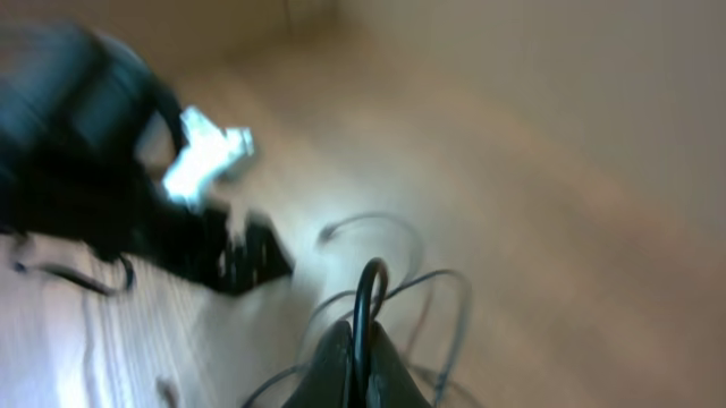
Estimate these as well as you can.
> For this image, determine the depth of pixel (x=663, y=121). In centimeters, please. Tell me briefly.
I'd say 38.5 cm.
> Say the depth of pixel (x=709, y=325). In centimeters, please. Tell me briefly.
Pixel (x=709, y=325) sits about 35.5 cm away.
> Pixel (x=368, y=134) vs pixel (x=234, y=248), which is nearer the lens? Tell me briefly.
Looks like pixel (x=234, y=248).
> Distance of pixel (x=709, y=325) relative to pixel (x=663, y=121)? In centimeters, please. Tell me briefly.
approx 20.9 cm
